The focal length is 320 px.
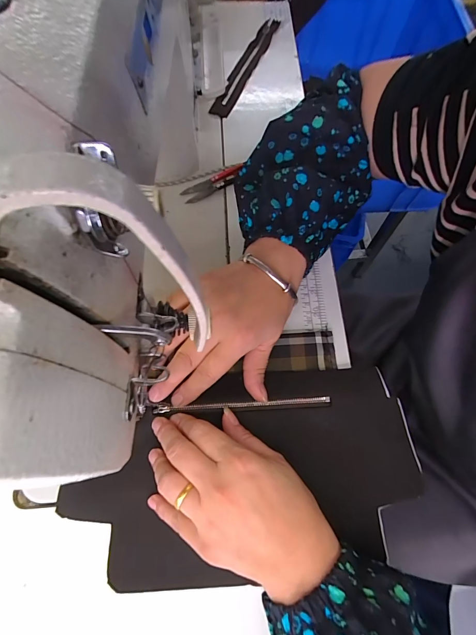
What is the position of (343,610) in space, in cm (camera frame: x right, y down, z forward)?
(6.3, 17.5, 17.1)

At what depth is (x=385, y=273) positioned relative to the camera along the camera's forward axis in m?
1.21

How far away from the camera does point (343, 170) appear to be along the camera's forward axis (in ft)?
1.02

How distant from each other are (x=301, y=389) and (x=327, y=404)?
1.06 inches

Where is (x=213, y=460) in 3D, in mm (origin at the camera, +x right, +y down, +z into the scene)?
(-17, 104, 220)

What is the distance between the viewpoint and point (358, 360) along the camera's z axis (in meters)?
0.46

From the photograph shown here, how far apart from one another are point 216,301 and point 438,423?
269 millimetres

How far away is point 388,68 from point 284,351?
0.30m

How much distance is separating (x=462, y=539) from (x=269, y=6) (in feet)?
2.57

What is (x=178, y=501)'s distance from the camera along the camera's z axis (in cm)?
21.1

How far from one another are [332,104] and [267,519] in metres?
0.35

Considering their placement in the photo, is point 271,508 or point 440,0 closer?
point 271,508

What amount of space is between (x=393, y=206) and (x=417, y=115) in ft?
1.47

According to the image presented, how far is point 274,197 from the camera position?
0.960 feet

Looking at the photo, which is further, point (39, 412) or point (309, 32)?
point (309, 32)

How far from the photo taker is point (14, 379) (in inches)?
2.97

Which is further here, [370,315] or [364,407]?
[370,315]

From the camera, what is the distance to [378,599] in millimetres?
176

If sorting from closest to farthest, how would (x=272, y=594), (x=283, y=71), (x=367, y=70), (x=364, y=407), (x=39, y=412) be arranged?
(x=39, y=412), (x=272, y=594), (x=364, y=407), (x=367, y=70), (x=283, y=71)

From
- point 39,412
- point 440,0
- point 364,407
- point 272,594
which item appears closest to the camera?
point 39,412

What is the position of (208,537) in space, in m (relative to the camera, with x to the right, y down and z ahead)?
(-0.020, 0.148, 0.199)

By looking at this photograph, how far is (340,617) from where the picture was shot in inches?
6.67

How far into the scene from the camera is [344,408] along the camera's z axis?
0.913 feet
